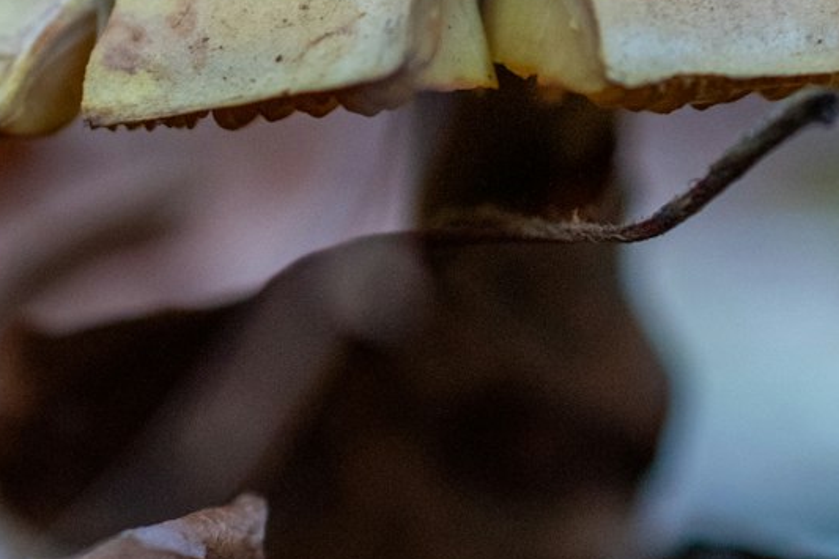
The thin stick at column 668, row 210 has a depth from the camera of 0.119 m.
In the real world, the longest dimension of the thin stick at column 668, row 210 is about 0.024 m.
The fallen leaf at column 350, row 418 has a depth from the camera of 0.146 m.
